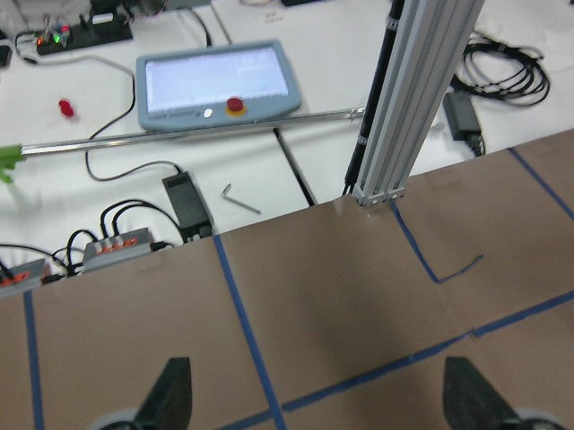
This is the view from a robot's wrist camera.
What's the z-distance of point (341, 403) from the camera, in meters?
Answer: 0.452 meters
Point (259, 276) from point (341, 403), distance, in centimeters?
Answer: 17.5 centimeters
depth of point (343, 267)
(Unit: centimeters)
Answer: 53.6 centimeters
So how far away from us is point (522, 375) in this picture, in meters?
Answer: 0.473 meters
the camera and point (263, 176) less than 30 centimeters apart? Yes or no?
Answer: no
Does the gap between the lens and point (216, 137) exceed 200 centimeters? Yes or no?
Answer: no
